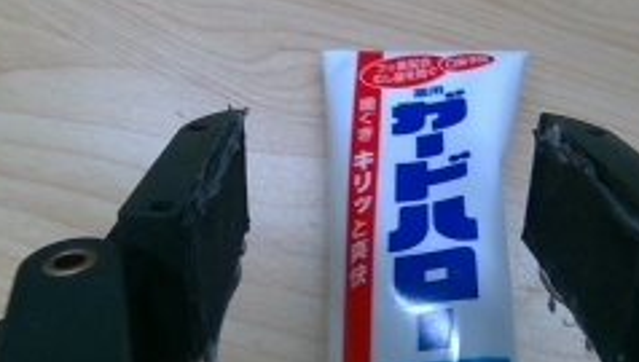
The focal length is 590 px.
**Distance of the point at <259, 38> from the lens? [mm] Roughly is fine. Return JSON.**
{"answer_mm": 193}

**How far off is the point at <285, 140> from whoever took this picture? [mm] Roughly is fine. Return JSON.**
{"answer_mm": 177}

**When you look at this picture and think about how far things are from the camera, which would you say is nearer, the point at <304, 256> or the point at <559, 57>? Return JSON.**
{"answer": "point at <304, 256>"}

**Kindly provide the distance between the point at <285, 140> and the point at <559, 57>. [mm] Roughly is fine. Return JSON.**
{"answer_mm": 98}

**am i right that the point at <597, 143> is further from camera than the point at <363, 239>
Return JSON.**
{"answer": false}

